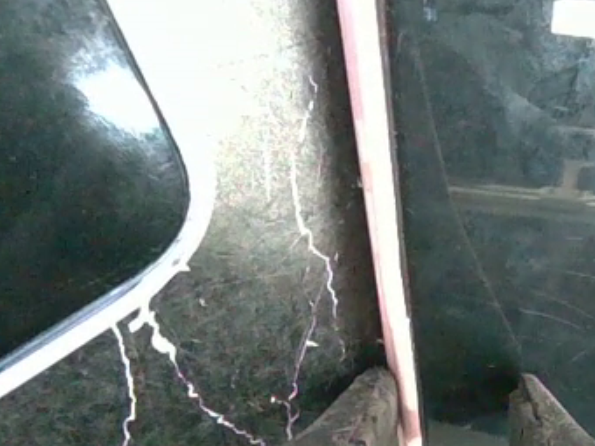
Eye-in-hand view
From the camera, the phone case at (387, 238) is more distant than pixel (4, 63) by four centimetres.
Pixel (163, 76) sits nine centimetres from the camera.
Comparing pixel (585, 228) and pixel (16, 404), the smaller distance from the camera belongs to pixel (16, 404).
